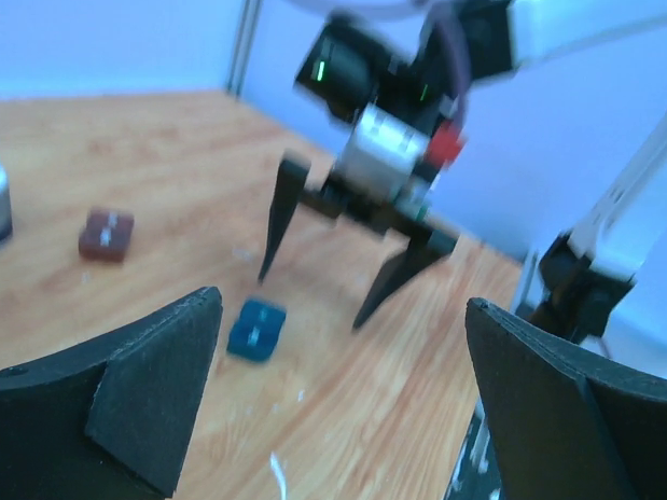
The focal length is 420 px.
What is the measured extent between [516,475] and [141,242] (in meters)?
0.419

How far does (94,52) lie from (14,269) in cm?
46.8

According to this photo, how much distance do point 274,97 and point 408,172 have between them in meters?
0.774

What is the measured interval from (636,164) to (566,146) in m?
0.334

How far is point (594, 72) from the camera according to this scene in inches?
25.17

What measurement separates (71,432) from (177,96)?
32.05 inches

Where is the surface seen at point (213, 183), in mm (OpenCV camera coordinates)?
(-163, -91, 579)

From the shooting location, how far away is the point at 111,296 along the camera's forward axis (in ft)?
1.214

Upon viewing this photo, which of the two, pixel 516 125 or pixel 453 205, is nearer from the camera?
pixel 516 125

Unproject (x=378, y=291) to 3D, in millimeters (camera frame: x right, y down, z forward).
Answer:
(38, 35, 352)

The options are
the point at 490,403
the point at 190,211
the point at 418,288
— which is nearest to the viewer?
the point at 490,403

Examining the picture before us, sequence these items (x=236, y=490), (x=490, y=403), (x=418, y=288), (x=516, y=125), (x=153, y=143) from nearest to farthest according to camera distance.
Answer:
(x=490, y=403) < (x=236, y=490) < (x=418, y=288) < (x=153, y=143) < (x=516, y=125)

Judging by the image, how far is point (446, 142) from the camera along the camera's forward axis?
0.247 m

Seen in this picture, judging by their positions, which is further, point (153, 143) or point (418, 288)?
point (153, 143)

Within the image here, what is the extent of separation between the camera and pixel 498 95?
2.352 feet

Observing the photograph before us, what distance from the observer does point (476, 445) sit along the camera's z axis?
0.375 meters

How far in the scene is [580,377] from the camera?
0.253ft

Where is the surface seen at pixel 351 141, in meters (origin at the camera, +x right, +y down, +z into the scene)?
(0.011, -0.064, 0.249)

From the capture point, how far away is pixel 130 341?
3.78 inches

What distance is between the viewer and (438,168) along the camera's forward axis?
0.820 feet

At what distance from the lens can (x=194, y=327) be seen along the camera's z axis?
12.6cm

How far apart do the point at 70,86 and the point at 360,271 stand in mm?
545

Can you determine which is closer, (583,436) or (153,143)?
(583,436)
